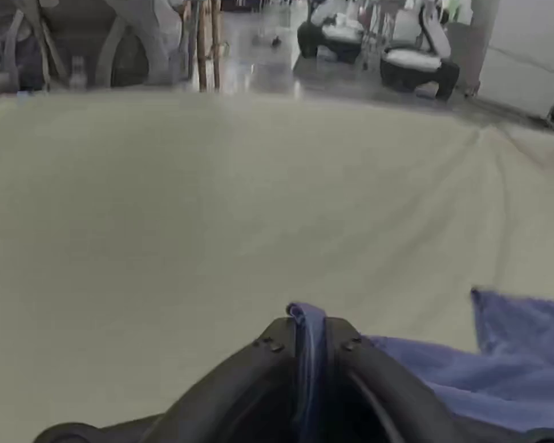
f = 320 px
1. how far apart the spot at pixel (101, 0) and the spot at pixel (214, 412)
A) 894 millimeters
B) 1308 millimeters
A) 894 millimeters
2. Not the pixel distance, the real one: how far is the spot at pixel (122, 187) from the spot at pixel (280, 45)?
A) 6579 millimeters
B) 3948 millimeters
B) 3948 millimeters
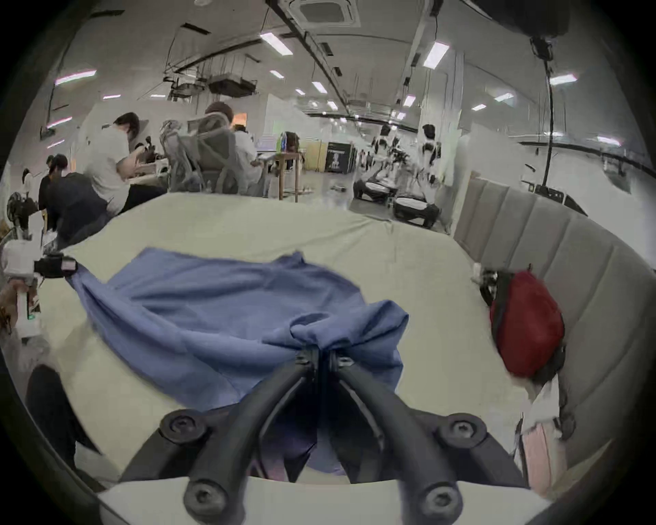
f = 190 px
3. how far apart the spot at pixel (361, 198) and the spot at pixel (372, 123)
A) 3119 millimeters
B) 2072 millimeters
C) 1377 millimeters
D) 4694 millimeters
D) 4694 millimeters
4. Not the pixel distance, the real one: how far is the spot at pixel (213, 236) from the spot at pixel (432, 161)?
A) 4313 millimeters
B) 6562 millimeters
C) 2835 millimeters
C) 2835 millimeters
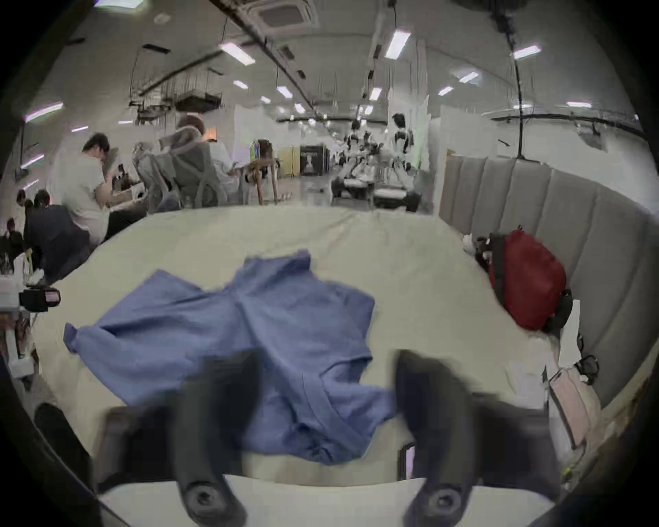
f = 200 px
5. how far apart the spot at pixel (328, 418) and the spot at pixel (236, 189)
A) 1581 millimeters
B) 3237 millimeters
A) 1581 millimeters
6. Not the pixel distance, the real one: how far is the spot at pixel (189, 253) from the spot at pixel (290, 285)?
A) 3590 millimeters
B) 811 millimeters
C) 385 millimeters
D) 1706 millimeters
C) 385 millimeters
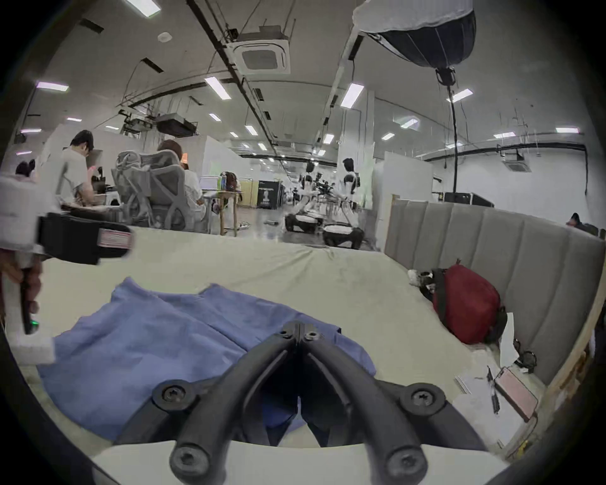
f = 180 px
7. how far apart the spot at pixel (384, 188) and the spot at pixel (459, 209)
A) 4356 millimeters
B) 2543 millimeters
B) 2543 millimeters
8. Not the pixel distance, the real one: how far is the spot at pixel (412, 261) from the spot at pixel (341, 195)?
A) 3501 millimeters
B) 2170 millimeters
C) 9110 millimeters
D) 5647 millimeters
B) 2170 millimeters
